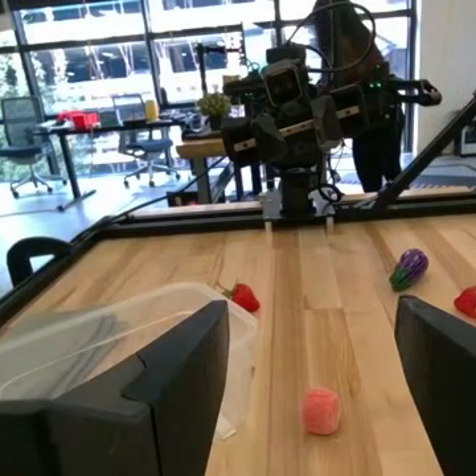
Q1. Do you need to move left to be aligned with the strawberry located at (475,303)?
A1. No

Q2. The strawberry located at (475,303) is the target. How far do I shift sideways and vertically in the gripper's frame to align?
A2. Shift 197 mm to the right and 150 mm down.

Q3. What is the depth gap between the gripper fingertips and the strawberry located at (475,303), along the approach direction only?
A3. Estimated 289 mm.

